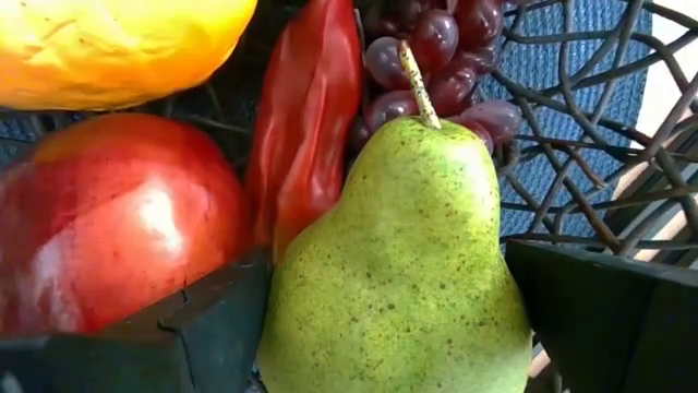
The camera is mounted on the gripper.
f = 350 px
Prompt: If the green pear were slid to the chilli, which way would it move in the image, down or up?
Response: up

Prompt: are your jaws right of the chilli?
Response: yep

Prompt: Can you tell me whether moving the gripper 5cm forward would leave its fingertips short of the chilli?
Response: nope

